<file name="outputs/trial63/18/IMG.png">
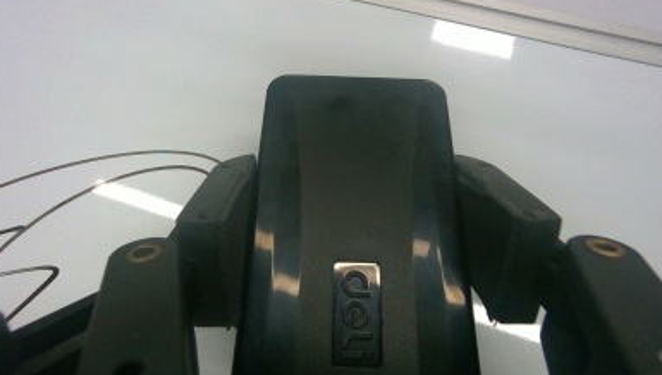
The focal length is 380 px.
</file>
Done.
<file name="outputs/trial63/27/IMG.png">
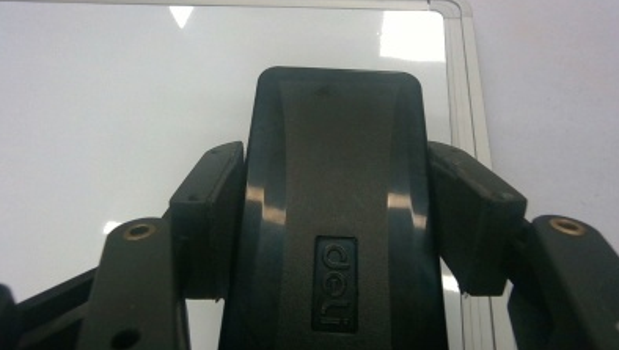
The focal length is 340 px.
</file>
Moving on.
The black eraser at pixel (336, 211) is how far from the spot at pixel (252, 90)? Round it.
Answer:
Close to 0.14 meters.
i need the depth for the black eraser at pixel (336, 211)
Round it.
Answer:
Maybe 0.08 meters.
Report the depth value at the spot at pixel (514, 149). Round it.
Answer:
About 0.17 meters.
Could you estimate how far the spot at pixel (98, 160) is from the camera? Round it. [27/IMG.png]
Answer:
Roughly 0.18 meters from the viewpoint.
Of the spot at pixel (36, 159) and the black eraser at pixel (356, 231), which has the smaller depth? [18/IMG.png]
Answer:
It looks like the black eraser at pixel (356, 231) is nearer.
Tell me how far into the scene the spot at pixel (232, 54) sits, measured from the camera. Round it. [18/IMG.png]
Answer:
Around 0.15 meters.
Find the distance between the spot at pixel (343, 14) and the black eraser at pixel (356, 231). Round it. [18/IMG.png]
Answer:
Straight line: 0.11 meters.
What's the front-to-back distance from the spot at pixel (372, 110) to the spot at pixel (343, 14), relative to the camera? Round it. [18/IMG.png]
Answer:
That's about 0.06 meters.
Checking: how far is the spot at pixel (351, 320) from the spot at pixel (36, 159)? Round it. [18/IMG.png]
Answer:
~0.12 meters
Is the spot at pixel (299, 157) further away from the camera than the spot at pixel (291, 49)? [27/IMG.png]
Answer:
no
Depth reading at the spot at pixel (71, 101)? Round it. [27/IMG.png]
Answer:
The spot at pixel (71, 101) sits about 0.20 meters away.
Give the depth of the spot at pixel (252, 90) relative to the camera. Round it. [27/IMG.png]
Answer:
Approximately 0.20 meters.
